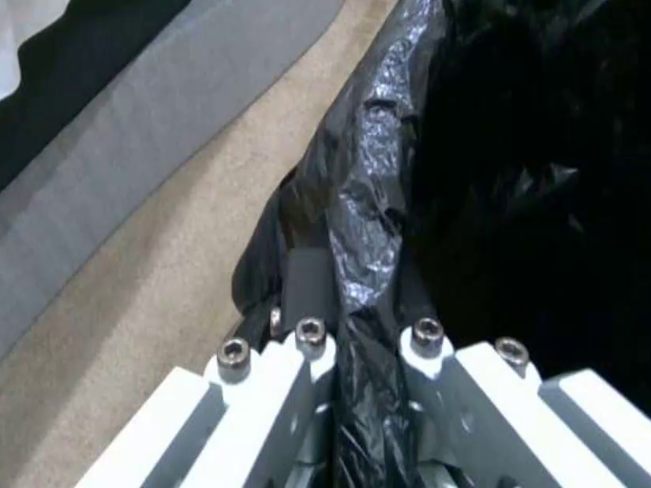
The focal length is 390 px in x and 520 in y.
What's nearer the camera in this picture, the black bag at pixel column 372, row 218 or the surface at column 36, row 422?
the black bag at pixel column 372, row 218
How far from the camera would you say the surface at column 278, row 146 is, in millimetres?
702 millimetres
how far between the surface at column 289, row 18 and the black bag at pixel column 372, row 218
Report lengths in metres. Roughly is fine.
0.73 metres
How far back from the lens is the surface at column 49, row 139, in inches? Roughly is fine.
16 inches
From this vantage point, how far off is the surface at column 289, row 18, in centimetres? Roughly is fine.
76 centimetres
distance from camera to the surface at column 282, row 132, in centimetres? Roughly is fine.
72 centimetres
